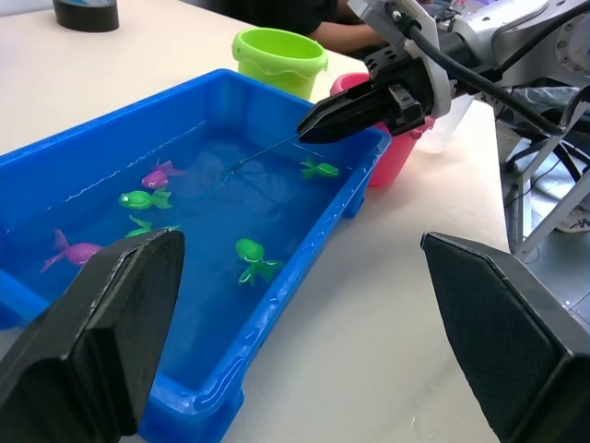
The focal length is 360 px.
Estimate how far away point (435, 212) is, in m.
0.36
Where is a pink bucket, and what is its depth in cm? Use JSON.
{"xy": [392, 161], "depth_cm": 33.3}
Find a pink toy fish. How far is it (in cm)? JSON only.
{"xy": [157, 180], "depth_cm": 28.8}
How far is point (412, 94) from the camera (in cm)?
23.7
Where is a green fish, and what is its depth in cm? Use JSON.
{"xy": [138, 198], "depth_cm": 26.6}
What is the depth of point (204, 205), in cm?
28.1
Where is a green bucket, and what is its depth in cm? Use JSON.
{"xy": [283, 59], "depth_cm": 36.0}
